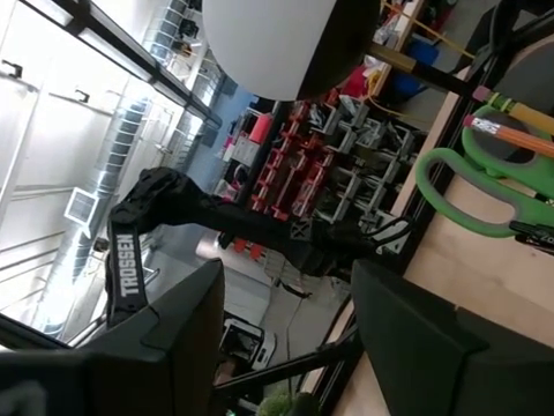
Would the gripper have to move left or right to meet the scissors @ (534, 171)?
right
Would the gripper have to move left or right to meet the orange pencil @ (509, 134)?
right
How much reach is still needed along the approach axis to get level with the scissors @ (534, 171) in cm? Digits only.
10.0
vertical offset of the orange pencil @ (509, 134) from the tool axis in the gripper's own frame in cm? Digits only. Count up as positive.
+2.3
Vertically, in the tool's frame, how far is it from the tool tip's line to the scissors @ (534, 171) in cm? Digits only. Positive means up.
+0.5
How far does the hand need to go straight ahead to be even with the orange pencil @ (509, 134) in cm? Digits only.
11.1
